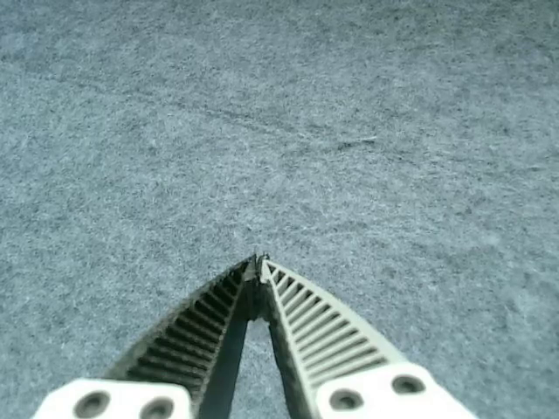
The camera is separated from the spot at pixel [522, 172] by 20.0 cm.
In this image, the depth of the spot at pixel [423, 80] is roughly 23.2 cm.
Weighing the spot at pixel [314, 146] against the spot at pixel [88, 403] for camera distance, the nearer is the spot at pixel [88, 403].
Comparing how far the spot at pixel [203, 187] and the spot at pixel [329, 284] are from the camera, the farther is the spot at pixel [203, 187].
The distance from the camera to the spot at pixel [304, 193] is 21.0 cm.
